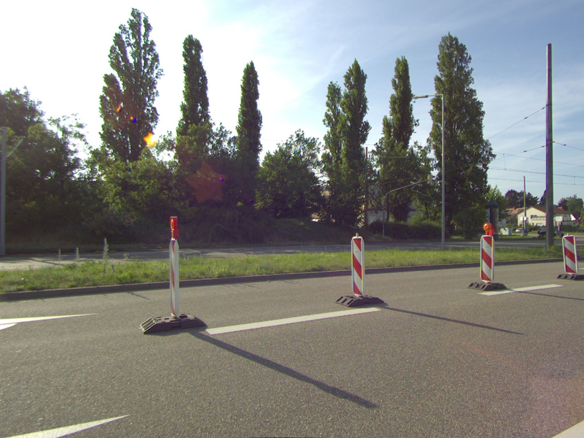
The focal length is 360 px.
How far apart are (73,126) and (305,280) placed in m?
29.4

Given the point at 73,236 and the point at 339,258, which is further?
the point at 73,236

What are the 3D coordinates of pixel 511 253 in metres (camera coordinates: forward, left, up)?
(14.60, -8.81, -1.34)

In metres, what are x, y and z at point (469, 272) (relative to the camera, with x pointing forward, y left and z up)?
(10.25, -5.01, -1.47)

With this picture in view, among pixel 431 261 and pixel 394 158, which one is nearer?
pixel 431 261

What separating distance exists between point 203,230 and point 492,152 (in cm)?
4691

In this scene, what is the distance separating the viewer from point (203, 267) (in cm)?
903

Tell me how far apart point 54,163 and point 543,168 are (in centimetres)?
3458

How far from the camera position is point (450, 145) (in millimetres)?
54022

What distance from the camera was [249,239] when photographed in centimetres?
2830

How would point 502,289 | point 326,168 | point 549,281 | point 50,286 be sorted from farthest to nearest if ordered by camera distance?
1. point 326,168
2. point 549,281
3. point 502,289
4. point 50,286

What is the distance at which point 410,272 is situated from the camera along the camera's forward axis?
10.2 metres

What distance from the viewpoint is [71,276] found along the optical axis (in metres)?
7.55

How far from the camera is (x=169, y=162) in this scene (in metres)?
29.5

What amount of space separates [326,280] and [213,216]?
74.6 ft

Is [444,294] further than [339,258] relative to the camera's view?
No

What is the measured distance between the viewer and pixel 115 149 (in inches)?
1994

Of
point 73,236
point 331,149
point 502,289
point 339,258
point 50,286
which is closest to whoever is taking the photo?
point 50,286

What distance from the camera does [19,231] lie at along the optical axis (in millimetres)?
26639

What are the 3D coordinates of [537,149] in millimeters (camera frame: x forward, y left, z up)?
(19204, -12908, 3513)

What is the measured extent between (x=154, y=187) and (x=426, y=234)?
97.2ft

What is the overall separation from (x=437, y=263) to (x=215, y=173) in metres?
21.3

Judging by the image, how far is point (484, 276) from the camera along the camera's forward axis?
861cm
